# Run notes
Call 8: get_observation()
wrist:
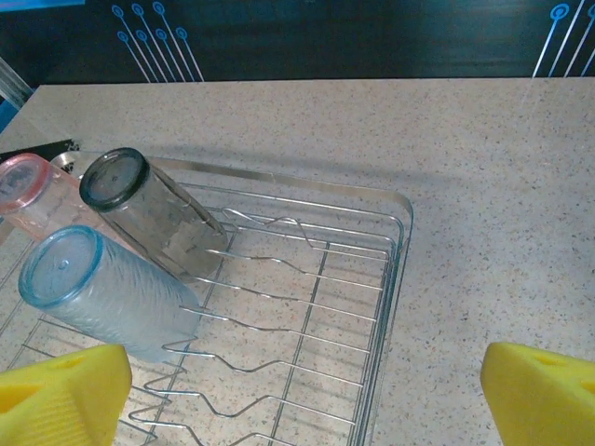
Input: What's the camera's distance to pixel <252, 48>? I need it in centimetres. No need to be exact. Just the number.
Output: 55
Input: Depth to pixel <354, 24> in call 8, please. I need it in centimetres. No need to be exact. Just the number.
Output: 48
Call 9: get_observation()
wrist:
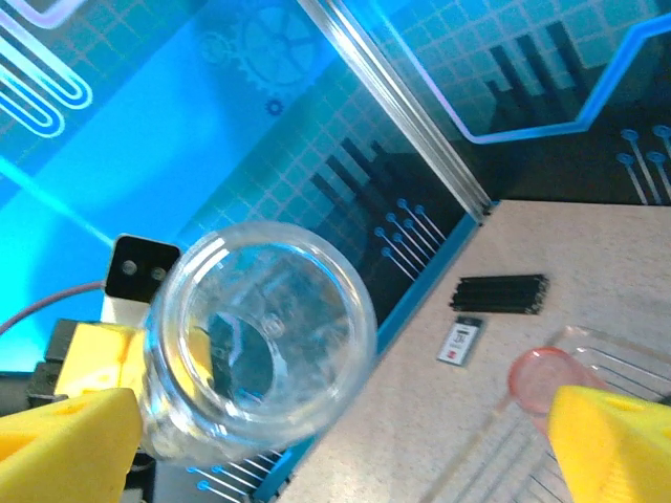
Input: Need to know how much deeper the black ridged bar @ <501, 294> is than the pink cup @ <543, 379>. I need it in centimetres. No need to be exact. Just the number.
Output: 29
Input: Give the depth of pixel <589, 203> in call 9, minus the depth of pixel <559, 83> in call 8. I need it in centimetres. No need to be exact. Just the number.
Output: 18
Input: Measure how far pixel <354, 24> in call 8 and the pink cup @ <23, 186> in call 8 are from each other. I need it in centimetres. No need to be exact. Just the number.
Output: 42
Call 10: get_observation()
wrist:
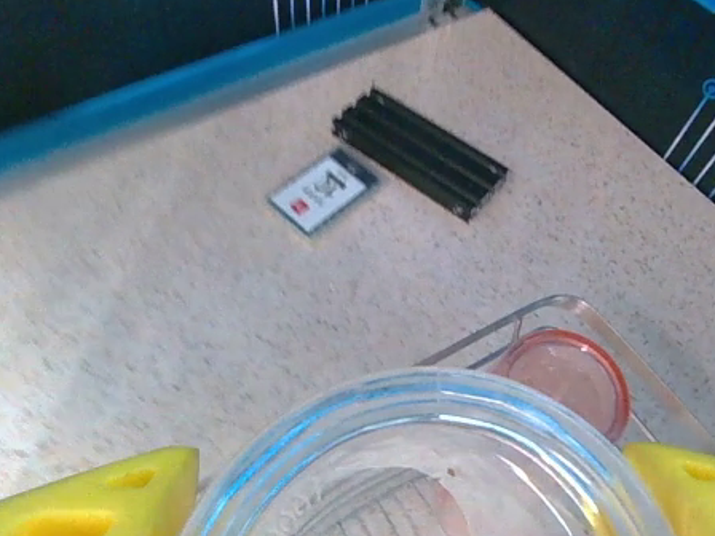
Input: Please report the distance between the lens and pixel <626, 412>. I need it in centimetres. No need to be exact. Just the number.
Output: 26
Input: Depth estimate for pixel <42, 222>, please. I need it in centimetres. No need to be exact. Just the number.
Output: 50
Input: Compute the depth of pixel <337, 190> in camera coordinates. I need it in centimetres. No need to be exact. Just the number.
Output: 51
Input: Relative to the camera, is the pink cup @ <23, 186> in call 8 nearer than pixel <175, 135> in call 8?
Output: yes
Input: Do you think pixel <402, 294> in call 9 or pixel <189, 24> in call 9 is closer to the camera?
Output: pixel <189, 24> in call 9
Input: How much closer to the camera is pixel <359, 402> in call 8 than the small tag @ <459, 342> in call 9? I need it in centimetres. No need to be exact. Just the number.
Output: 32
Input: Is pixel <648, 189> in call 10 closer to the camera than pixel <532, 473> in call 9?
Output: no
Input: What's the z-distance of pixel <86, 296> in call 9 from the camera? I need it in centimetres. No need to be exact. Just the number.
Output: 58
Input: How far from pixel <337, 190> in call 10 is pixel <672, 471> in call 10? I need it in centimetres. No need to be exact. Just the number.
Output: 45
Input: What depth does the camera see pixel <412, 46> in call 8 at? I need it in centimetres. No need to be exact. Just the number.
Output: 49
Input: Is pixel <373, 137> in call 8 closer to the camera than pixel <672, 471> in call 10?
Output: no
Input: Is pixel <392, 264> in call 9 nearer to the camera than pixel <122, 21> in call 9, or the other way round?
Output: pixel <122, 21> in call 9
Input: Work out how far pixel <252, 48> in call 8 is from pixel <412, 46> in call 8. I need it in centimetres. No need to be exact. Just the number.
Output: 23
